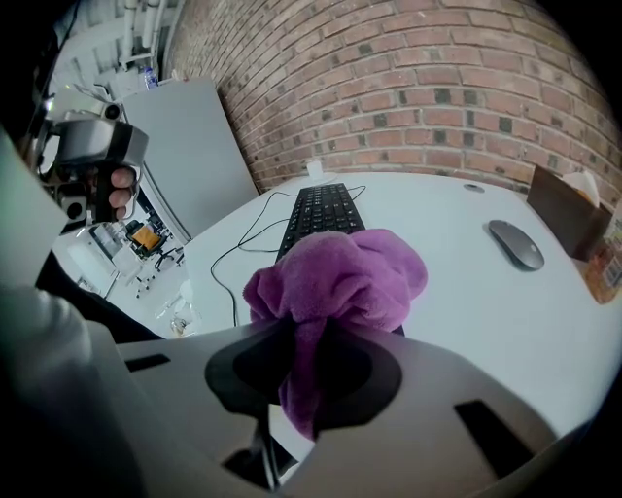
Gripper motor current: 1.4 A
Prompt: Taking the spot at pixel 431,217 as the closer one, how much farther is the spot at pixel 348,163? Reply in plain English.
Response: Along the optical axis, the spot at pixel 348,163 is offset behind the spot at pixel 431,217 by 30.9 cm.

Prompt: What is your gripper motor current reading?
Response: My gripper motor current reads 1.4 A.

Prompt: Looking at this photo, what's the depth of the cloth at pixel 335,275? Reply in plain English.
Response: The cloth at pixel 335,275 lies at roughly 10.2 cm from the camera.

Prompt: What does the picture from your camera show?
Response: A gripper holds a purple cloth over a black keyboard on a white table, with a grey mouse to the right and a brick wall behind.

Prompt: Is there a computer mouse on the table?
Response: Yes, there is.

